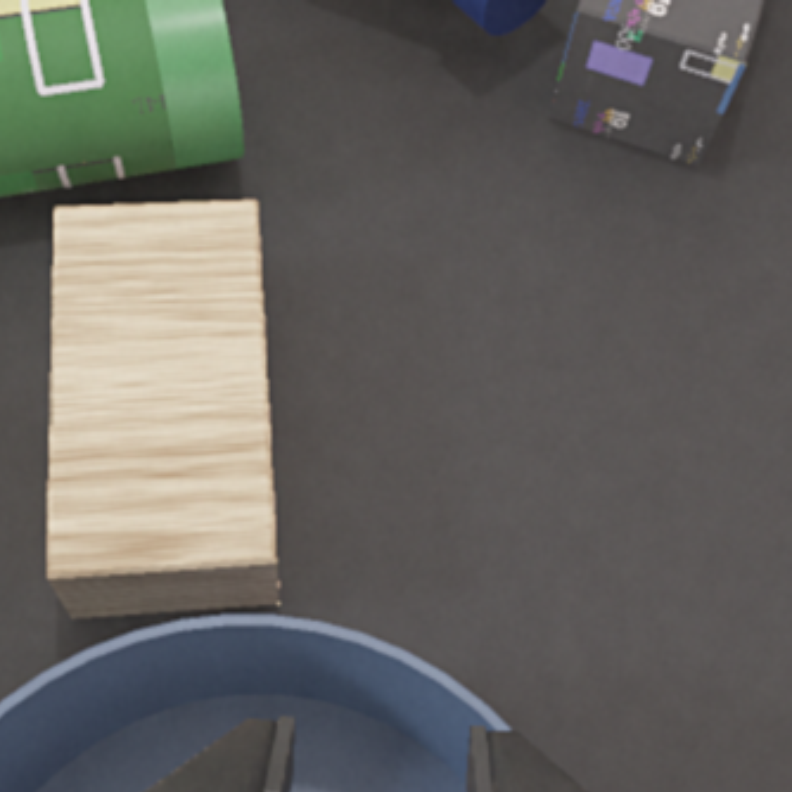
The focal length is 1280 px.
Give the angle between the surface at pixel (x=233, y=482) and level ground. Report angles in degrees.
0 deg

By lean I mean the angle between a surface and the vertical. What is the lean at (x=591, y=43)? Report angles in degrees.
0 deg

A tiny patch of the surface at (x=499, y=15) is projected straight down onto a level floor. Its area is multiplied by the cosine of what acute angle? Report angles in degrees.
90 deg

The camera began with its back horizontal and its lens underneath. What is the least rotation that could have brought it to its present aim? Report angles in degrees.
26 deg

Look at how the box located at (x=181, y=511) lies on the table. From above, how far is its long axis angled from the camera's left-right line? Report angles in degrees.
85 deg

